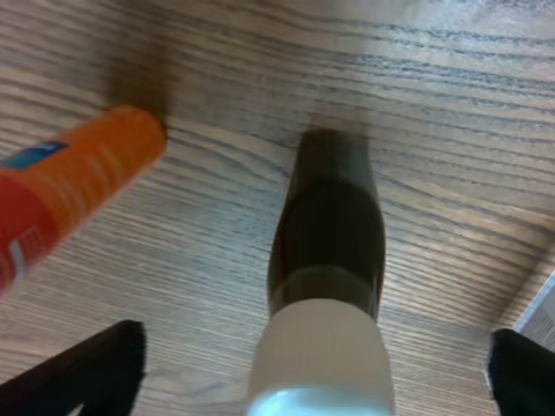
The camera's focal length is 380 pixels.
- To get my fingers lined up with the orange bottle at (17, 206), which way and how far do I move sideways (inches)? A rough figure will do.
- 3 in to the left
